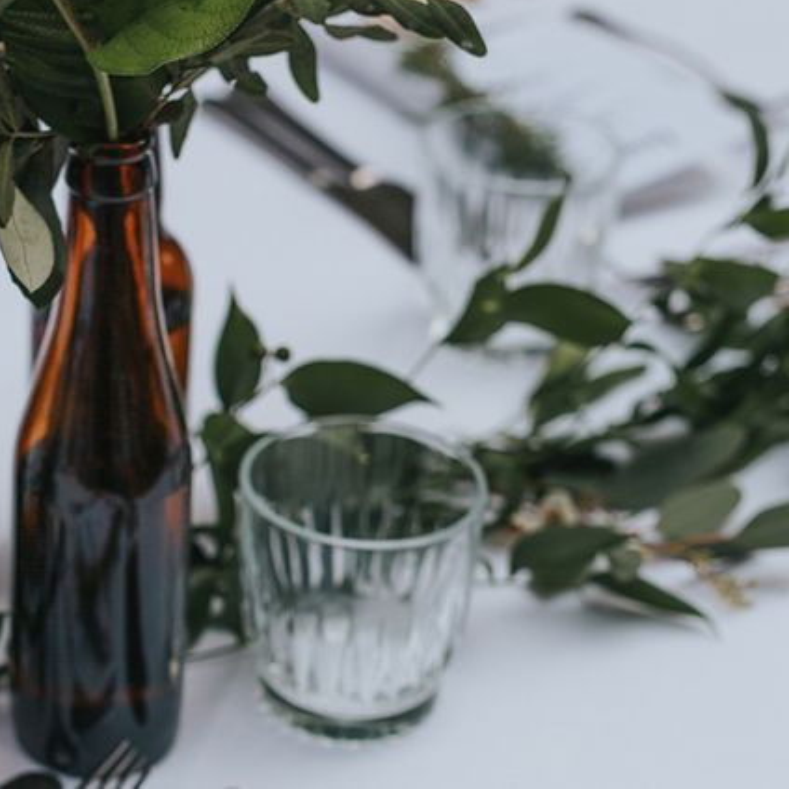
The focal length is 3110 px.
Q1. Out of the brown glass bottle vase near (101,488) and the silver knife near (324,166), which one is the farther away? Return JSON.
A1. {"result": "silver knife"}

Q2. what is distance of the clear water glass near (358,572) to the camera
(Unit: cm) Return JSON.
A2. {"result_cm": 109.1}

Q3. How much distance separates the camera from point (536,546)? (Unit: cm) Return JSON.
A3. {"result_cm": 117.0}

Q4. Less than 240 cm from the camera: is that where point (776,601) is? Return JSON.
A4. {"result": true}

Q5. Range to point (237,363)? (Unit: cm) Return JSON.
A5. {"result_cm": 116.0}

